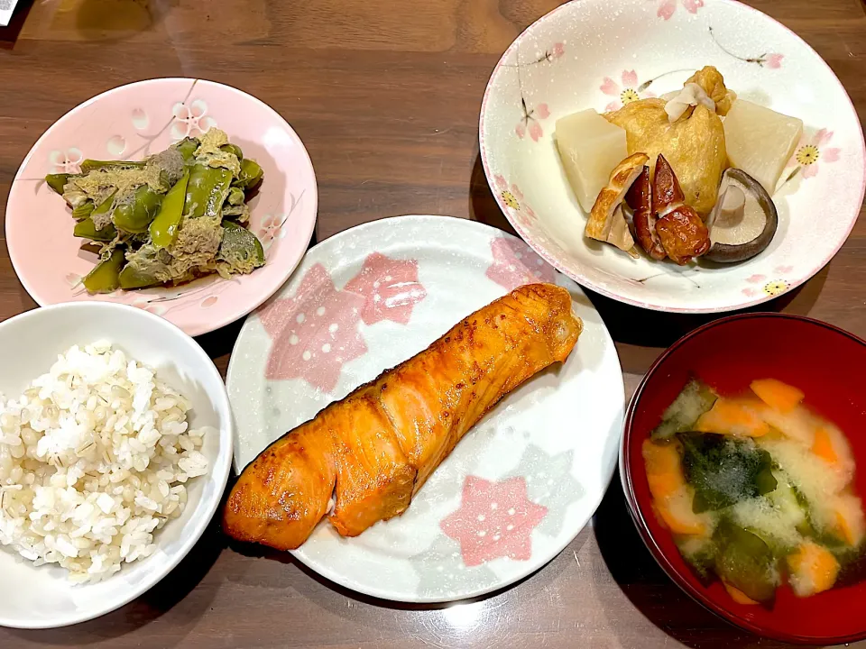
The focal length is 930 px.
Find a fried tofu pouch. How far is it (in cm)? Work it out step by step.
Location: (684, 138)
Edge pixels: (655, 98), (716, 197)
Span in pixels = sqrt((716 - 655)^2 + (197 - 98)^2) = 116 px
Real span ≈ 5.4 cm
Depth = focal length * real span / span in pixels = 930 * 5.4 / 116 = 43.3 cm
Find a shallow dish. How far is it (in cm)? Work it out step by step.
Location: (492, 462)
Edge pixels: (311, 249), (552, 557)
Span in pixels = sqrt((552 - 311)^2 + (557 - 249)^2) = 391 px
Real span ≈ 17.4 cm
Depth = focal length * real span / span in pixels = 930 * 17.4 / 391 = 41.4 cm
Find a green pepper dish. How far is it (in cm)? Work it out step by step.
Location: (166, 214)
Edge pixels: (76, 224), (247, 205)
Span in pixels = sqrt((247 - 76)^2 + (224 - 205)^2) = 172 px
Real span ≈ 7.7 cm
Depth = focal length * real span / span in pixels = 930 * 7.7 / 172 = 41.6 cm
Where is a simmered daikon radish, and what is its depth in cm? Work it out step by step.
Location: (589, 152)
Edge pixels: (588, 213), (589, 109)
Span in pixels = sqrt((589 - 588)^2 + (213 - 109)^2) = 104 px
Real span ≈ 4.9 cm
Depth = focal length * real span / span in pixels = 930 * 4.9 / 104 = 43.8 cm
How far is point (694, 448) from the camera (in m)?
0.377
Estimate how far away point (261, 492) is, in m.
0.373
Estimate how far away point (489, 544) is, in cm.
39.1
